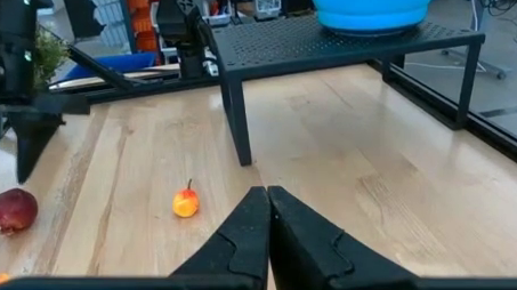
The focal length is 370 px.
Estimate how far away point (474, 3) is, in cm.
263.0
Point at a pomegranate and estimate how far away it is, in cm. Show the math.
Location: (15, 210)
Opposite edges: (4, 191), (24, 230)
Apparent size = √((24 - 4)² + (230 - 191)²) = 44 px
Real size ≈ 5.0 cm
Distance from the camera = focal length · real size / apparent size = 370 · 5.0 / 44 = 42.0 cm
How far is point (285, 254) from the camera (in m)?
0.080
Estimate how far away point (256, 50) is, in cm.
48.1
